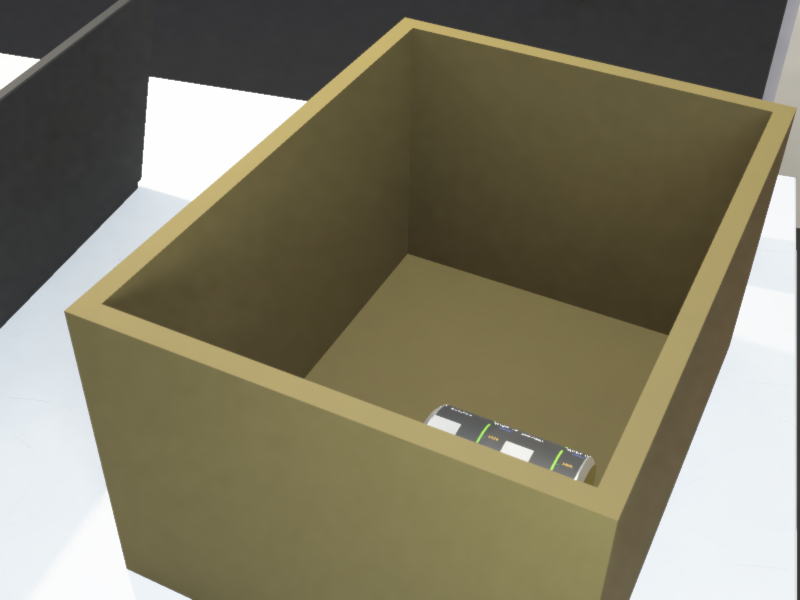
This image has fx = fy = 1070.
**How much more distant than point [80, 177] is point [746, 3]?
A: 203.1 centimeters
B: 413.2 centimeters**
A

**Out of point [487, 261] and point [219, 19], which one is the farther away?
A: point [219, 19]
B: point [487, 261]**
A

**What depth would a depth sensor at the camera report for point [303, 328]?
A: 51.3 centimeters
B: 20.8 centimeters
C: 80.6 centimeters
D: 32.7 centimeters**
C

